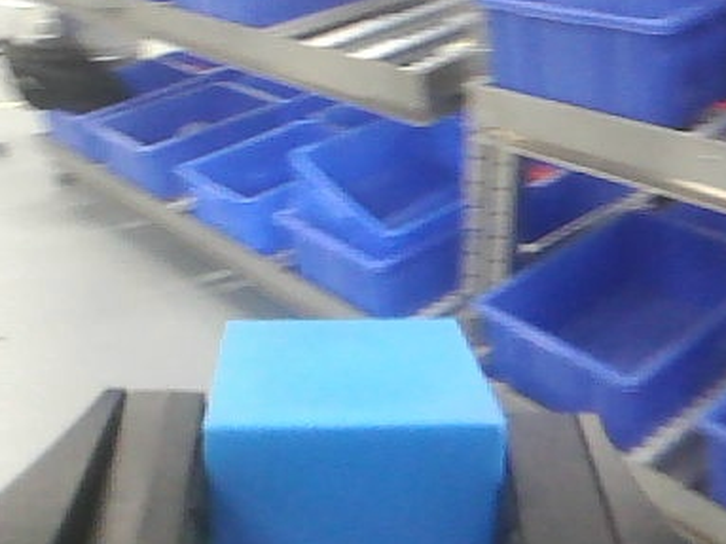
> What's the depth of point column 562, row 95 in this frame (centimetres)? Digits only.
138.6
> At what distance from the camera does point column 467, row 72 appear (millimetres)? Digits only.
1468
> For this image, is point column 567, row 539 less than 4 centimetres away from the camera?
no
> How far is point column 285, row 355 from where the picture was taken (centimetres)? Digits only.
11.7
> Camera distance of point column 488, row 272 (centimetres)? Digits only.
172.4
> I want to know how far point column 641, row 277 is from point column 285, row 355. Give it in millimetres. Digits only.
1833
